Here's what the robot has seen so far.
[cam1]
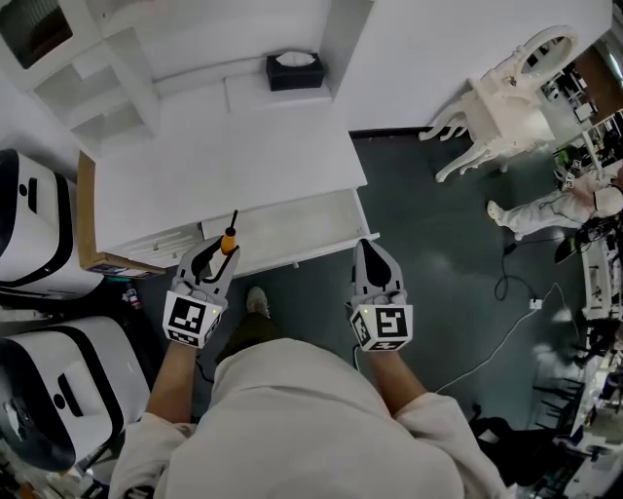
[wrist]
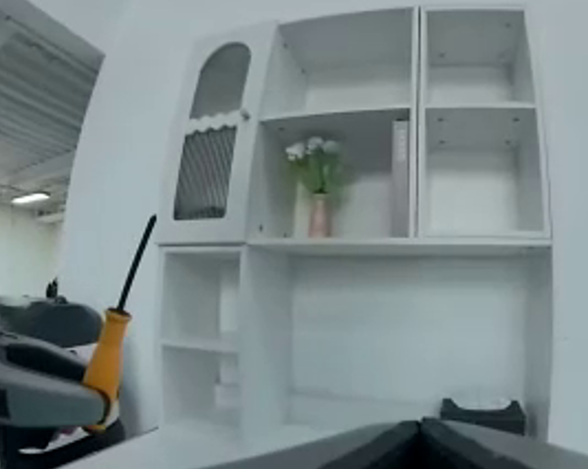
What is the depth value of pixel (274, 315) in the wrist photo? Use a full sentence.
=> The distance between the lens and pixel (274, 315) in the wrist photo is 90.4cm.
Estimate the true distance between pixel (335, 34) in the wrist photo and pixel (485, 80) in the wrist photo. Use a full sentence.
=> As the crow flies, pixel (335, 34) in the wrist photo to pixel (485, 80) in the wrist photo is 46.8cm.
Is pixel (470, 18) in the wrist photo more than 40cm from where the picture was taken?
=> Yes.
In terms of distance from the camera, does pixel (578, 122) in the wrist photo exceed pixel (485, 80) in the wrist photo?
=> No.
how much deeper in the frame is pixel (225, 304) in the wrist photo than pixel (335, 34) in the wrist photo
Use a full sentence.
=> Taking pixel (335, 34) in the wrist photo as the reference, pixel (225, 304) in the wrist photo is farther away by 21.0cm.
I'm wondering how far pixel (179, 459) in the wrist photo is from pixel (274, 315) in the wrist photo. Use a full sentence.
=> Taking depth into account, pixel (274, 315) in the wrist photo and pixel (179, 459) in the wrist photo are 42.1cm apart.
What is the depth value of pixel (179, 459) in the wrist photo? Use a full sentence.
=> The depth of pixel (179, 459) in the wrist photo is 71.7cm.
